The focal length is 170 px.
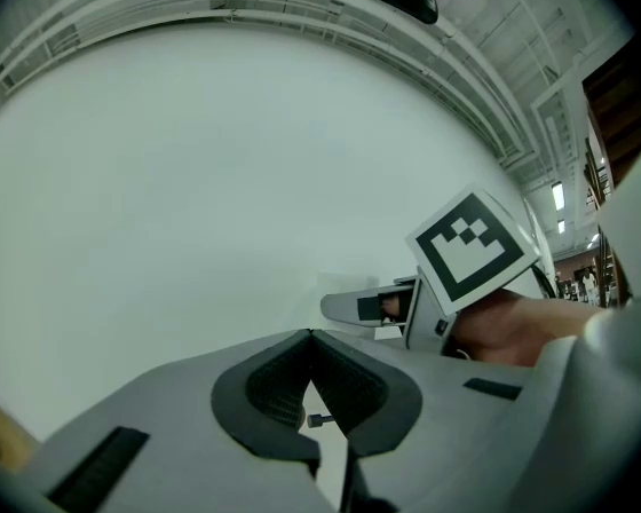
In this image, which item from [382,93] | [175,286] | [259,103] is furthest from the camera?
[382,93]

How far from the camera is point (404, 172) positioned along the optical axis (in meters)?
0.457

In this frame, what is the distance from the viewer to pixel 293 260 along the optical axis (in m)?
0.279

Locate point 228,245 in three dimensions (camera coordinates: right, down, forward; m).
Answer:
(-0.142, -0.016, 0.245)

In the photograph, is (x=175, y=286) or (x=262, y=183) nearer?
(x=175, y=286)

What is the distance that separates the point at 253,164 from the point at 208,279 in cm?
22.5

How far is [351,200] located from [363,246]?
10.1 centimetres

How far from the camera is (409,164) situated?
0.480 meters

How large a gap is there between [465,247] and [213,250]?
0.292 metres

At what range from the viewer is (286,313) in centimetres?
25.6

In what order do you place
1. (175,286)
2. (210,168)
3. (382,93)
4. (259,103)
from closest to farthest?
(175,286) → (210,168) → (259,103) → (382,93)

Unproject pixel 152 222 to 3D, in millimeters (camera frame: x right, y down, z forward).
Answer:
(-268, -51, 204)

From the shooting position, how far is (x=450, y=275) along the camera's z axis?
9.7cm

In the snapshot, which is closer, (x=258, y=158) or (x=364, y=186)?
(x=258, y=158)

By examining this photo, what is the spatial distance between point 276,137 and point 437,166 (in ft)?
2.031

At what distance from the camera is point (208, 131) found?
0.882ft

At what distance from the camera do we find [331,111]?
41.7 cm

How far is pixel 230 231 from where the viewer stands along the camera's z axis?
0.251 meters

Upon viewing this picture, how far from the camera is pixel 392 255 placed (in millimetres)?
358

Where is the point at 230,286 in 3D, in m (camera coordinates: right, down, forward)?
(-0.132, 0.046, 0.235)

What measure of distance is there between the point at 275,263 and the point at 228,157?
0.742ft

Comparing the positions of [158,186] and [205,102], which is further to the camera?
[205,102]

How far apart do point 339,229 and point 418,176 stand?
0.375 m
